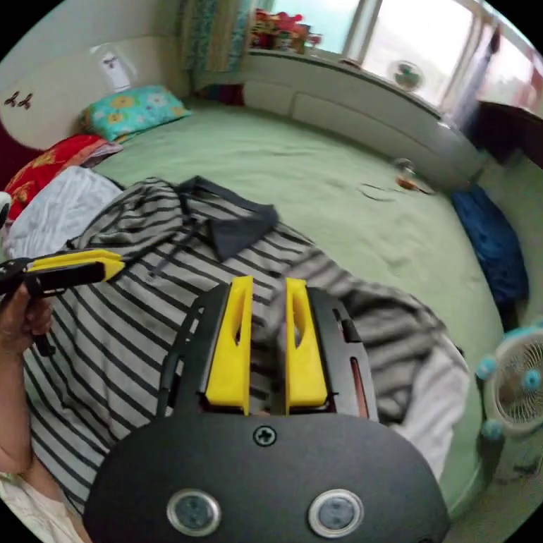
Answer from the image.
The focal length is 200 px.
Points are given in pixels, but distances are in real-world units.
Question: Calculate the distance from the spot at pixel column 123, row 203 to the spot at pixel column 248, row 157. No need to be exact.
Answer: Around 19 in, point to point.

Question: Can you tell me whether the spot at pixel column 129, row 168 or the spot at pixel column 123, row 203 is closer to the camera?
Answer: the spot at pixel column 123, row 203

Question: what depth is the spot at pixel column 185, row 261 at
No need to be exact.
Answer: 15 in from the camera.

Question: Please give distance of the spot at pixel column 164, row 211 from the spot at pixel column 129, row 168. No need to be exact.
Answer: About 17 in apart.

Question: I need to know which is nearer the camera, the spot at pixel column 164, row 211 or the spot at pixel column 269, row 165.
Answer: The spot at pixel column 164, row 211 is closer to the camera.

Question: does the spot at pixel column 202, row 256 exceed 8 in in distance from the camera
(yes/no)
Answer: Yes

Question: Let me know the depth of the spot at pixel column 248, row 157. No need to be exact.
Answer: Close to 28 in.

